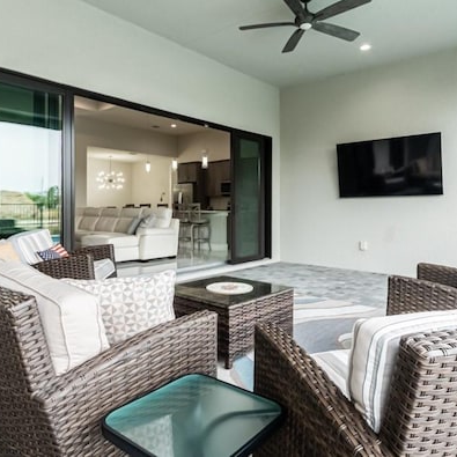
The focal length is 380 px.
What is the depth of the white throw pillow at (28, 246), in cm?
285.9
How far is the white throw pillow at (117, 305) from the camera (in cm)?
126.8
